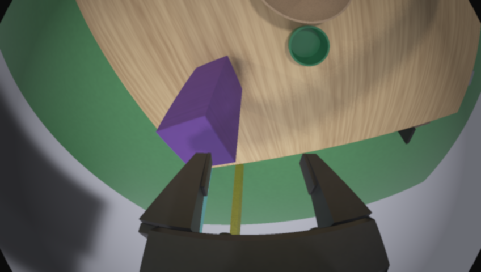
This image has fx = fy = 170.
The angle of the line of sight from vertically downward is 46 degrees.
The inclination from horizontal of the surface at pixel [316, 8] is 55 degrees.
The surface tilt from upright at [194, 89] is 0 degrees.
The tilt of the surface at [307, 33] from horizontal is 0 degrees.
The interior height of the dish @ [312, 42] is 2.6 centimeters.
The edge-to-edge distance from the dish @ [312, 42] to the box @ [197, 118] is 10.0 centimeters.
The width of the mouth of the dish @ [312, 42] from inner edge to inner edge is 6.2 centimeters.
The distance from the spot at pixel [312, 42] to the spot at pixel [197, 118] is 22.9 centimeters.
